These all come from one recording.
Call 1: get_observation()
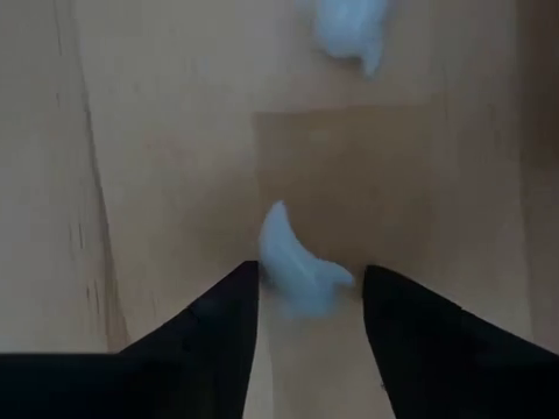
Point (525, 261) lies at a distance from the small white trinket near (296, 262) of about 6.0 cm.
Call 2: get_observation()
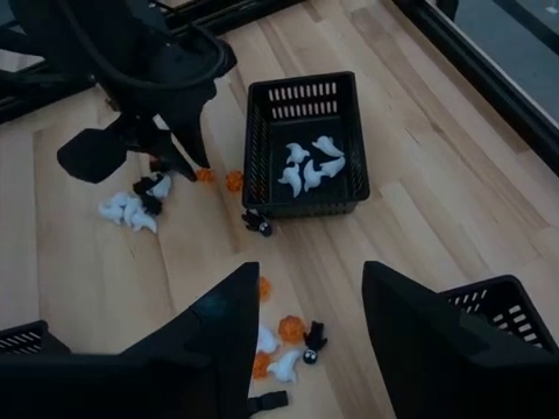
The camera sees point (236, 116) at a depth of 46.4 cm.
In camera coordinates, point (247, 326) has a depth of 8.3 cm.
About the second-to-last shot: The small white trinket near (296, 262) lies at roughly 10.4 cm from the camera.
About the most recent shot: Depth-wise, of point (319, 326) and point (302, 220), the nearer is point (319, 326).
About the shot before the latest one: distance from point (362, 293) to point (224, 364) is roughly 5.1 cm
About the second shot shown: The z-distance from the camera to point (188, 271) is 37.6 cm.
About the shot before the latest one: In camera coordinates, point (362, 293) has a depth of 10.4 cm.
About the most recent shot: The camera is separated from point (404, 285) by 8.8 cm.
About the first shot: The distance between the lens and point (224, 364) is 6.4 cm.
